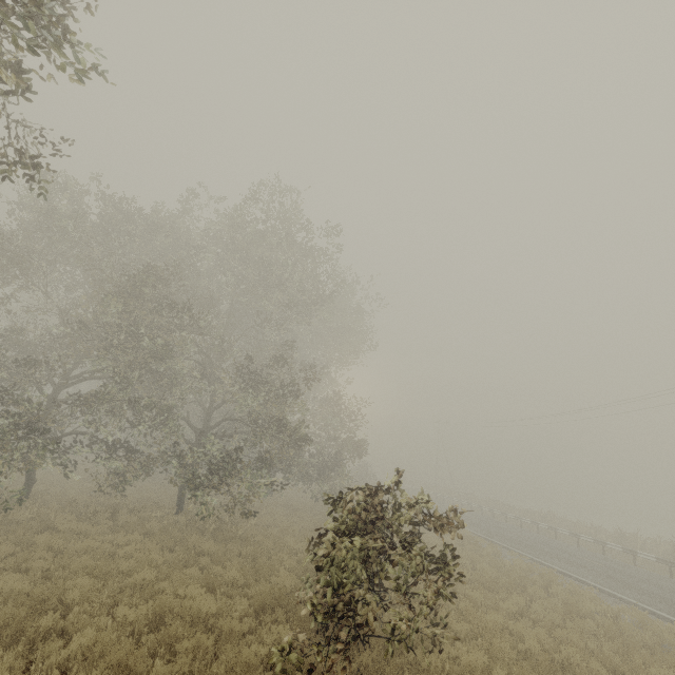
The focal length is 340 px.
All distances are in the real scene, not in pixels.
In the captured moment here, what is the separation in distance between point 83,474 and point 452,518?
2493 centimetres

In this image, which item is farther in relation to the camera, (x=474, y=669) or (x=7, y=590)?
(x=7, y=590)

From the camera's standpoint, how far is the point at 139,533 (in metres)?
12.3

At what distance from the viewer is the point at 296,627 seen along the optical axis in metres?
7.52

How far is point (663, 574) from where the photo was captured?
1900 centimetres

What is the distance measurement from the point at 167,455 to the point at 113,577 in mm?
6414

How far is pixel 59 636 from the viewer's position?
21.4ft

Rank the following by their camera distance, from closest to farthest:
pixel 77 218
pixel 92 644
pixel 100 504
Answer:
pixel 92 644
pixel 77 218
pixel 100 504

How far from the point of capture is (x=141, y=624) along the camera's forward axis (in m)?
6.84

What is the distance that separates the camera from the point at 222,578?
9.57m

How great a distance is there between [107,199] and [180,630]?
56.0 feet

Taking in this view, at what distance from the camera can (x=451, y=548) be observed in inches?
283

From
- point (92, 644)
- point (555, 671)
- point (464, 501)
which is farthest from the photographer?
point (464, 501)

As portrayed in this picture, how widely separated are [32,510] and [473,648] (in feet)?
48.2

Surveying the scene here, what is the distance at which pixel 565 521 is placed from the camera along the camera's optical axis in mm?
30406

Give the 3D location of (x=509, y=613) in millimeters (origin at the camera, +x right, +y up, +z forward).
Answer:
(5273, -8434, 10320)

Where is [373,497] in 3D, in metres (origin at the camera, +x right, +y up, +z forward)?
(0.79, -3.45, 7.29)

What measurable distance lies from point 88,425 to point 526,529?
33.9 m

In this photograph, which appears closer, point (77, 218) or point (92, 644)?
point (92, 644)

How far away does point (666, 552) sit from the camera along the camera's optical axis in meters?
21.5

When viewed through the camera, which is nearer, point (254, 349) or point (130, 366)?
point (130, 366)
